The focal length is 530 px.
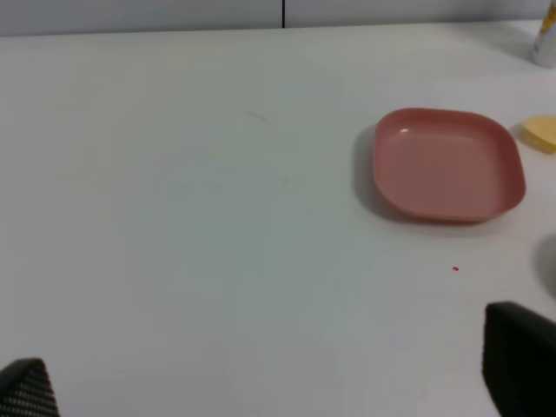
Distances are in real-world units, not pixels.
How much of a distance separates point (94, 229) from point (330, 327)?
22.3 centimetres

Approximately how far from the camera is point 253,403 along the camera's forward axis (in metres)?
0.371

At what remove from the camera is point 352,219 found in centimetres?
48.4

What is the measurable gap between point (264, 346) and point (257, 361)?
0.043ft

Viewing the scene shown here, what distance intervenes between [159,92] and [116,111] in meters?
0.054

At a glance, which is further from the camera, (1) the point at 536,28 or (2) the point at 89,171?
(1) the point at 536,28

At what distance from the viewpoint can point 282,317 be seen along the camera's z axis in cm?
41.5

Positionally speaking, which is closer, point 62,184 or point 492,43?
point 62,184

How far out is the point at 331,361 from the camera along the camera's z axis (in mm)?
392

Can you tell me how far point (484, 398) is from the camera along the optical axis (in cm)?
37.8

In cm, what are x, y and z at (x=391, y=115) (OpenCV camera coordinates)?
(11.1, -9.8, 54.2)

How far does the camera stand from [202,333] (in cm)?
40.4

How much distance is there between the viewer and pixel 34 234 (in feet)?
1.508

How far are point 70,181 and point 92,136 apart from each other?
63mm

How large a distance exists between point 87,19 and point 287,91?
0.267m

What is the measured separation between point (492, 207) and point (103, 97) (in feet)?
1.374

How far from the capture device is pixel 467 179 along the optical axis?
0.512 meters

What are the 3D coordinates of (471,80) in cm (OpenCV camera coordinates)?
(22.6, -15.8, 63.8)

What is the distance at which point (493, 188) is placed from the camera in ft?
1.646

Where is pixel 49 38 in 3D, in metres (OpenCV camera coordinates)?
(-0.287, -0.213, 0.654)

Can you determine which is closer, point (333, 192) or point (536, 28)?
point (333, 192)
